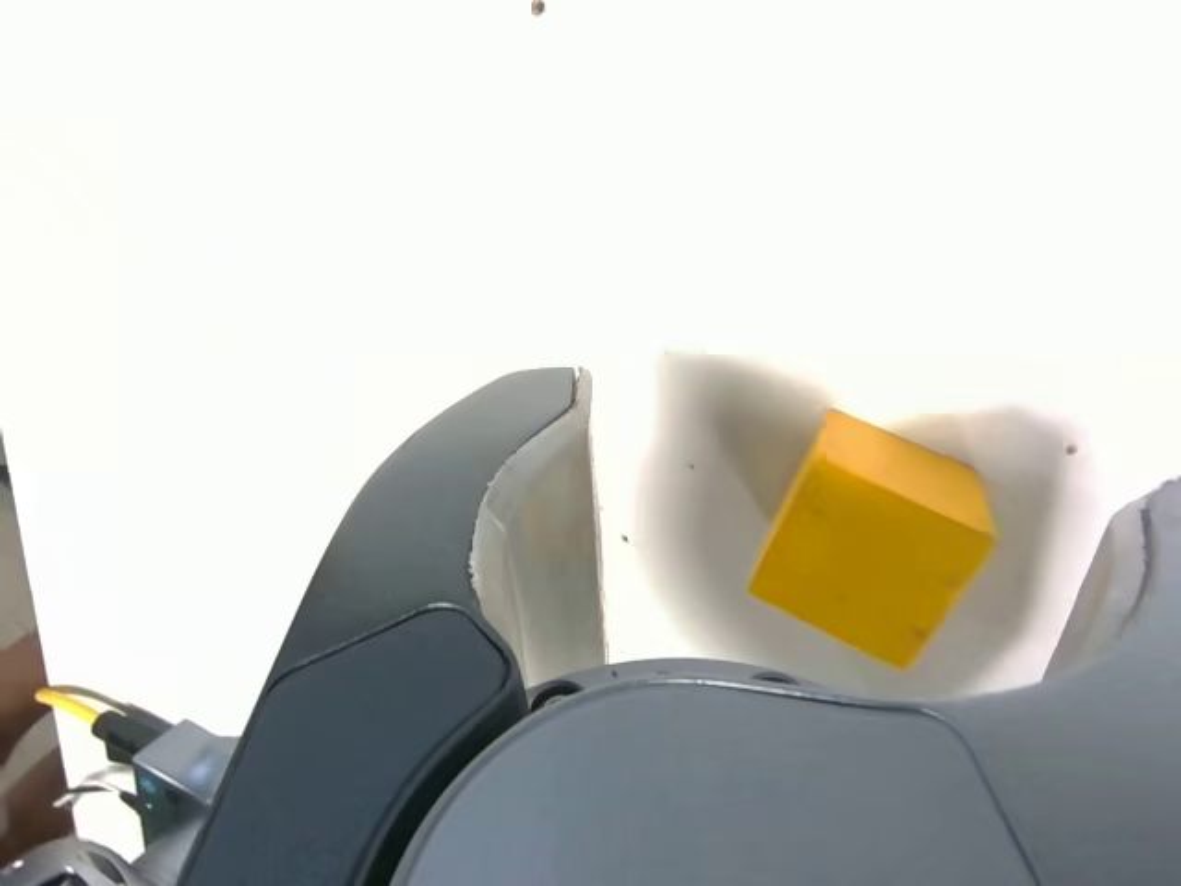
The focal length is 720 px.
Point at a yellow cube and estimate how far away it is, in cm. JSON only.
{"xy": [871, 536], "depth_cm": 15.3}
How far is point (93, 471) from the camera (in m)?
0.322
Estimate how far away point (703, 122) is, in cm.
17.6
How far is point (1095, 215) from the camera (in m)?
0.152
